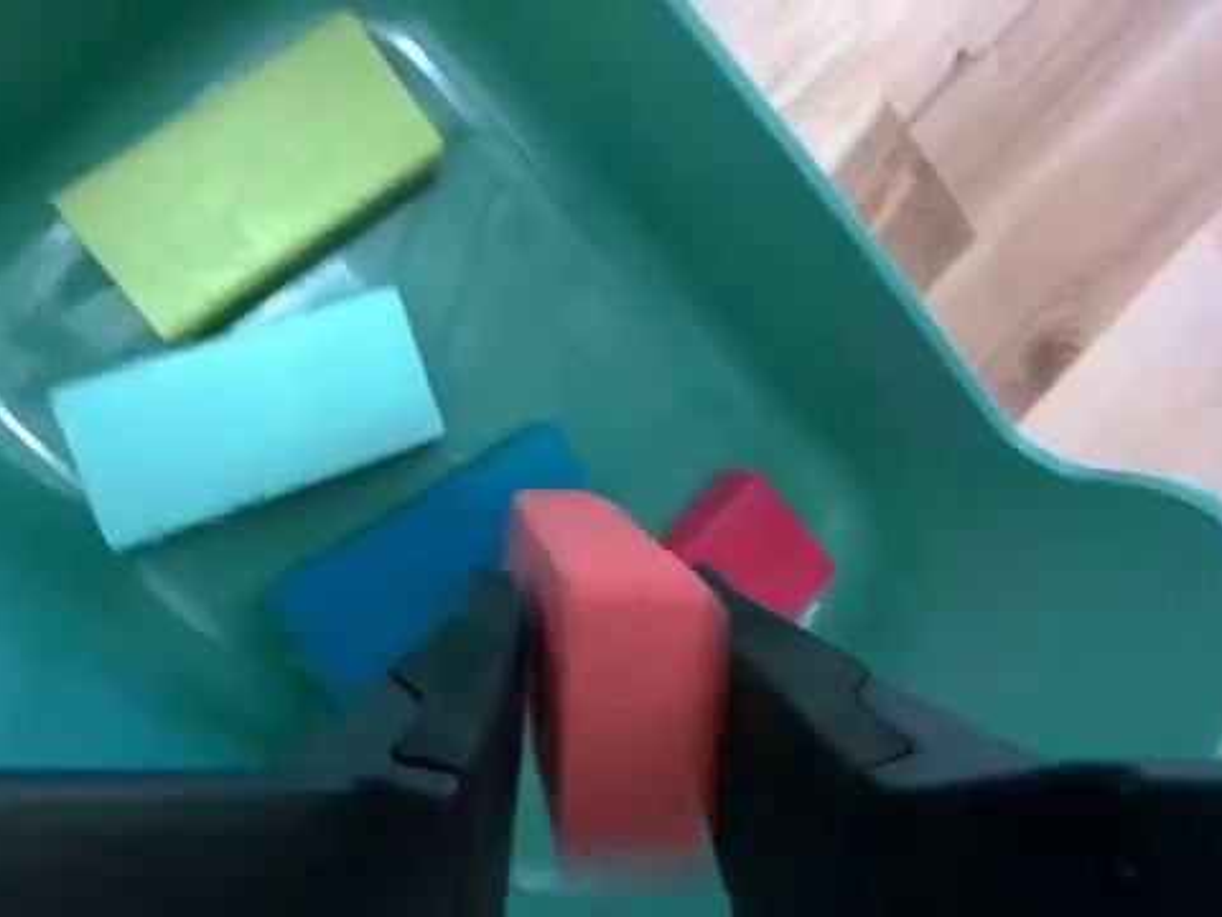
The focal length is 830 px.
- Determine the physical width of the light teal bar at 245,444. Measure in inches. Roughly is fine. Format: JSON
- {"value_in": 1}
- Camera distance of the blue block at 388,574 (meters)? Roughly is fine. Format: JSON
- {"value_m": 0.15}
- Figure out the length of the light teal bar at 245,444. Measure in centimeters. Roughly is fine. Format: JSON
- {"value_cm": 6}
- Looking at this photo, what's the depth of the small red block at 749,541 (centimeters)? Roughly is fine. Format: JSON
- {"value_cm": 17}
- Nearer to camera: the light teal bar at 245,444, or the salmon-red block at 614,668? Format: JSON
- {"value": "salmon-red block"}
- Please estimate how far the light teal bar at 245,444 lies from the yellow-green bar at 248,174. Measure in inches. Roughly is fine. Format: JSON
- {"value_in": 2}
